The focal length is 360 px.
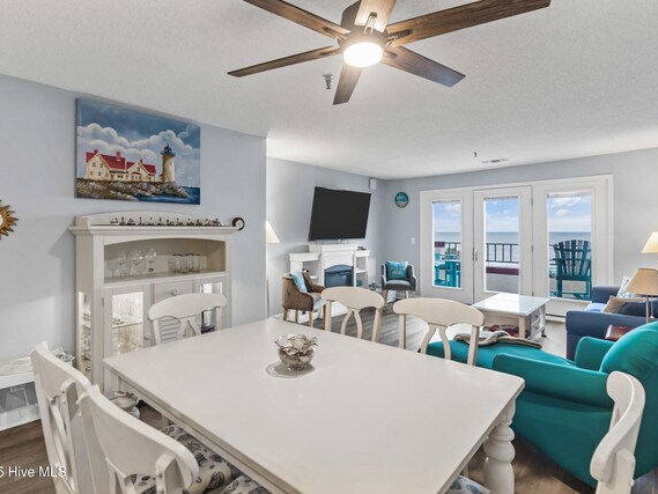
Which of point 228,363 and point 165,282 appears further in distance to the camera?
point 165,282

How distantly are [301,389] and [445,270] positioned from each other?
234 inches

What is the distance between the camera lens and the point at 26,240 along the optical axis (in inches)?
105

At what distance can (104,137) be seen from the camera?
296 centimetres

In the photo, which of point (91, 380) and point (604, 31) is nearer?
point (604, 31)

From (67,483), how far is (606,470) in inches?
58.4

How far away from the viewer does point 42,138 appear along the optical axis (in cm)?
271

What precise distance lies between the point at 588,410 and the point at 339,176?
5.17 meters

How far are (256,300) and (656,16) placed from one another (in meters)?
3.78

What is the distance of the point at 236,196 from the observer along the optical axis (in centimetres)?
392

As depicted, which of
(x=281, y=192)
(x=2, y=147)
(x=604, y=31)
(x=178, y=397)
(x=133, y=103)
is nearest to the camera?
(x=178, y=397)

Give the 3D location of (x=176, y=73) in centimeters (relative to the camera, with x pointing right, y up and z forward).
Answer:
(-105, 119, 251)

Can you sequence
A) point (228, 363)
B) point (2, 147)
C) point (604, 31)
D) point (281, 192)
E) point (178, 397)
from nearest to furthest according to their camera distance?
point (178, 397)
point (228, 363)
point (604, 31)
point (2, 147)
point (281, 192)

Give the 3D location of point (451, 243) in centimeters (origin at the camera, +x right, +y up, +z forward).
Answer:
(227, 7, 673)

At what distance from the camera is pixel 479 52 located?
2.23 meters

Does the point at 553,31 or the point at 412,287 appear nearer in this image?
the point at 553,31

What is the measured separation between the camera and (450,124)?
143 inches

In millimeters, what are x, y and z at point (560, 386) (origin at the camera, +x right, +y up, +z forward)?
(1146, -692, 1796)

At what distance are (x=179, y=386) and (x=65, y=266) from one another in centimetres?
212

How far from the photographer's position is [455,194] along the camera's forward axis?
6578 mm

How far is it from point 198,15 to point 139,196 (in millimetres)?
1814

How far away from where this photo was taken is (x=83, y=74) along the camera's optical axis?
252 centimetres

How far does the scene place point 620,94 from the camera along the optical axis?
2.84 meters
